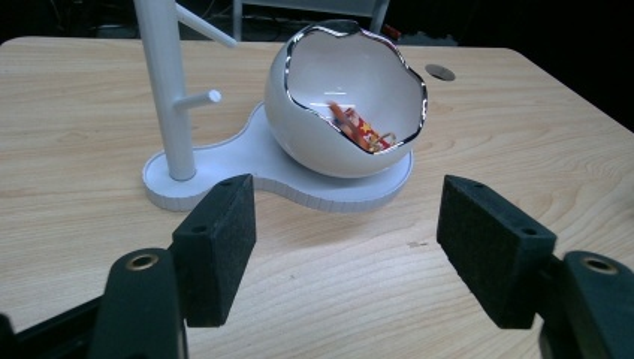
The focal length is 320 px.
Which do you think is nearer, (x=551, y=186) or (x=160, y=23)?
(x=160, y=23)

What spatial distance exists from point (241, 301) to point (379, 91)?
22.0 cm

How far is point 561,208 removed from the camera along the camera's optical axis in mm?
340

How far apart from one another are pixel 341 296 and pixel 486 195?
0.165 meters

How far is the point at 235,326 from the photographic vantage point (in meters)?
0.201

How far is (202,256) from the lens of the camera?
0.070m

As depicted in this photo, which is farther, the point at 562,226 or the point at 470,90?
the point at 470,90

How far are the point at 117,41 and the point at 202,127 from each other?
189mm

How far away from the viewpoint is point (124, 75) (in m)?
0.348

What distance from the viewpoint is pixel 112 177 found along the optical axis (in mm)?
258

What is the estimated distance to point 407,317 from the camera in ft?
0.744

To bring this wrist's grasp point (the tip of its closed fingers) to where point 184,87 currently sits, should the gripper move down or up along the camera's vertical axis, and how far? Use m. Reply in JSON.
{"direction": "up", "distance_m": 0.064}

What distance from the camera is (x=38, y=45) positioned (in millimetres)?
353

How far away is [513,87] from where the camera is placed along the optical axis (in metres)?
0.526

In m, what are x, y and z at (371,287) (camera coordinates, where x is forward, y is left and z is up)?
(0.237, -0.041, -0.080)

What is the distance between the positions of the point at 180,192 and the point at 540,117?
0.502 m

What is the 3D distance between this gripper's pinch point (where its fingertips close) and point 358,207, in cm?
16.8

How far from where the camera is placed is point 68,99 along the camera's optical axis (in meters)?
0.307

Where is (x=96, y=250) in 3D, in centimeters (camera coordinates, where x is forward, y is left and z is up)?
(21.6, 14.7, -4.8)

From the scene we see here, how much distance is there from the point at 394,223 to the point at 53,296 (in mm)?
245

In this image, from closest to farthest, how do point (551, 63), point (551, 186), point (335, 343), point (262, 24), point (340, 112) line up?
1. point (335, 343)
2. point (340, 112)
3. point (551, 186)
4. point (551, 63)
5. point (262, 24)

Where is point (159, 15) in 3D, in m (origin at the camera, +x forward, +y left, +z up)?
(0.166, 0.081, 0.085)

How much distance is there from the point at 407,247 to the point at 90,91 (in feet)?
1.105

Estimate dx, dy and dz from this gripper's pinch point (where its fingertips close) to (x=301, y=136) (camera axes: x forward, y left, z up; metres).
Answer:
(0.120, 0.021, 0.037)

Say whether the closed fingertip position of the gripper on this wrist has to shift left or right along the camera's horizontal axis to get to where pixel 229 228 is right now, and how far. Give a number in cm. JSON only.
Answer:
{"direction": "left", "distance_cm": 3.2}

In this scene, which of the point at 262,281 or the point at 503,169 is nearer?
the point at 262,281

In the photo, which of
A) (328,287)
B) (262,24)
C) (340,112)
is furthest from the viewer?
(262,24)
